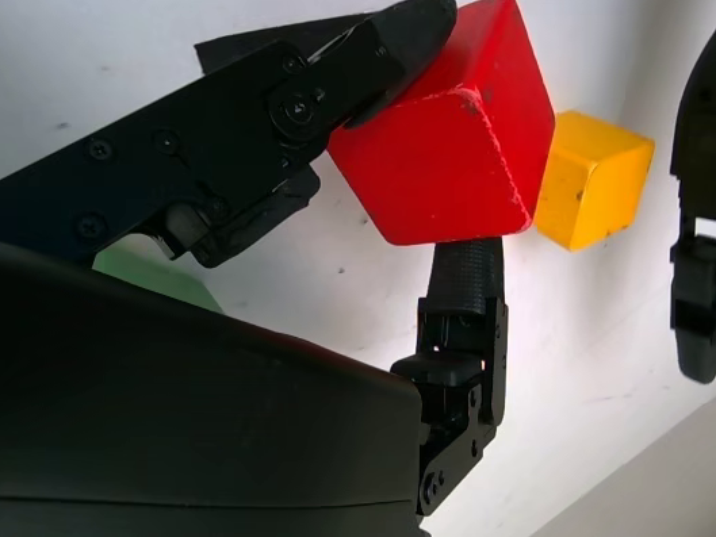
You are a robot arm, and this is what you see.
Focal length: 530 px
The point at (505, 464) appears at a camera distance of 48.8 cm.
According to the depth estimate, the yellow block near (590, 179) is 22.8 cm from the camera.
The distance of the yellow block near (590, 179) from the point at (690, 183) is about 6.2 cm.
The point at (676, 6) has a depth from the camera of 27.5 cm.
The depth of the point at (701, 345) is 28.9 cm.
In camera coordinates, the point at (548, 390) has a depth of 45.1 cm.
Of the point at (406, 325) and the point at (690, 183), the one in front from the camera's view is the point at (690, 183).
